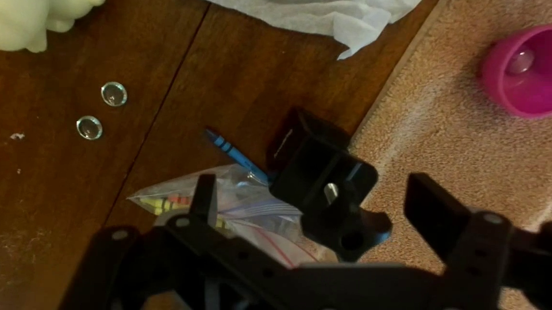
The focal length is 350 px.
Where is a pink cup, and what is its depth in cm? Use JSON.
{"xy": [517, 66], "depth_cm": 24.7}
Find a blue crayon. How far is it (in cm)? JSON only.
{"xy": [217, 140], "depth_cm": 27.2}
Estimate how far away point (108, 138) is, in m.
0.279
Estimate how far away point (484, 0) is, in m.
0.236
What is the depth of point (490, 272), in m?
0.084
